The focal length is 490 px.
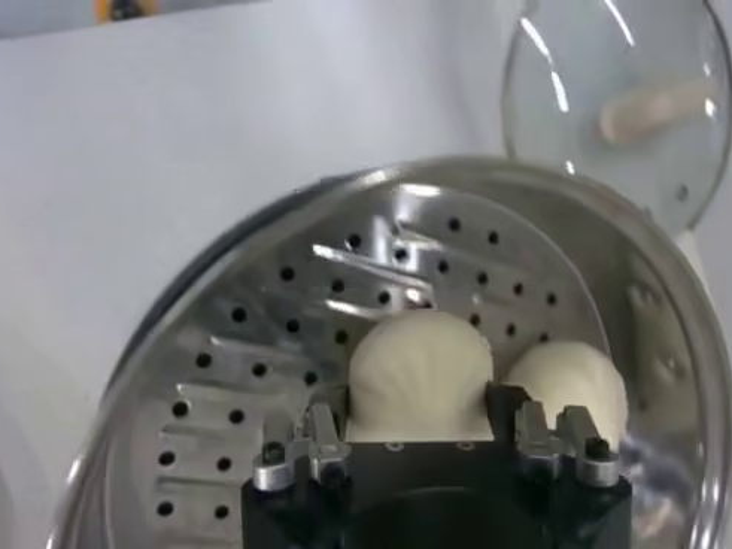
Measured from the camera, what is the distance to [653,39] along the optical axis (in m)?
0.469

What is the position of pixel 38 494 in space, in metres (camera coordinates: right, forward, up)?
(-0.217, 0.333, -0.146)

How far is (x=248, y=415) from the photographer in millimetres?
231

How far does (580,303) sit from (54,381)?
34.0 cm

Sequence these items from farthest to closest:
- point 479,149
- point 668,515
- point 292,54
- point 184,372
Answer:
point 479,149
point 292,54
point 668,515
point 184,372

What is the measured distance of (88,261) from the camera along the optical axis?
0.333 m

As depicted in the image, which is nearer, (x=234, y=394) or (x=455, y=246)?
(x=234, y=394)

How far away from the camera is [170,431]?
22.1cm

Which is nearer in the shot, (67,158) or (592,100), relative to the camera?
(67,158)

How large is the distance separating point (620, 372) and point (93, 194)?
13.93 inches

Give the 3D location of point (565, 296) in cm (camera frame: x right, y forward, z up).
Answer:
(11.8, 28.3, -1.3)

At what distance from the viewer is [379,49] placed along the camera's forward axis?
1.267 ft

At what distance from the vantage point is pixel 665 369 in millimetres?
257

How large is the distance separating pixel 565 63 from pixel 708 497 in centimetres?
36.7

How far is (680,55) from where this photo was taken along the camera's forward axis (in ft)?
1.580

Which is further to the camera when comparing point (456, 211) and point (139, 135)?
point (139, 135)

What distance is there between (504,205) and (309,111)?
183mm

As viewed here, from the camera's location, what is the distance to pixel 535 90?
432 mm

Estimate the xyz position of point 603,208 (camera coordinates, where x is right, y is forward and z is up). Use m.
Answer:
(0.109, 0.219, 0.030)

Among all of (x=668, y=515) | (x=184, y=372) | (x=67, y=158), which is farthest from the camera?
(x=67, y=158)

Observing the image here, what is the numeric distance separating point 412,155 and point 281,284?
0.705ft

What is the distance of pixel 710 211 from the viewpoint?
0.513 metres

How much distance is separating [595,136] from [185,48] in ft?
1.179
